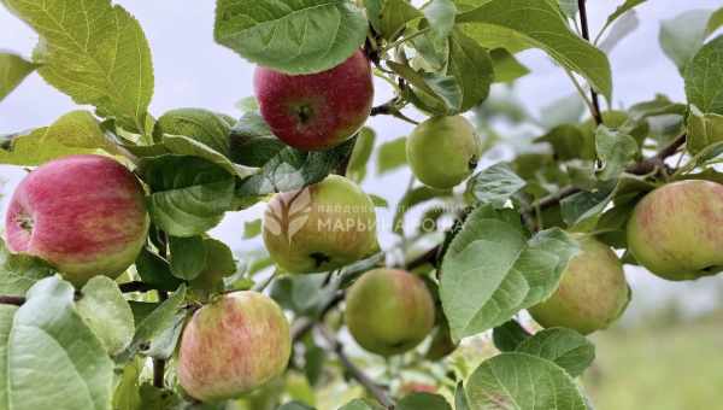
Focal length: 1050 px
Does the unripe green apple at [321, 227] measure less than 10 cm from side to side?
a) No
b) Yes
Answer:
b
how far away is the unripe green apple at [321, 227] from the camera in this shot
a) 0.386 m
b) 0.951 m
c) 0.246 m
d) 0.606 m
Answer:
d
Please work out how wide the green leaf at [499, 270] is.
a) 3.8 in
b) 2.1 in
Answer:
b
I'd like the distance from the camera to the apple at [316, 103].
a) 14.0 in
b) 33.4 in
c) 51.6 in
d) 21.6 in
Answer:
d
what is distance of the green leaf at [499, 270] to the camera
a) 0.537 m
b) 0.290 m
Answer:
a
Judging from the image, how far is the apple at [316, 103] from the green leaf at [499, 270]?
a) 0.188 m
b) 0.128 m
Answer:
b
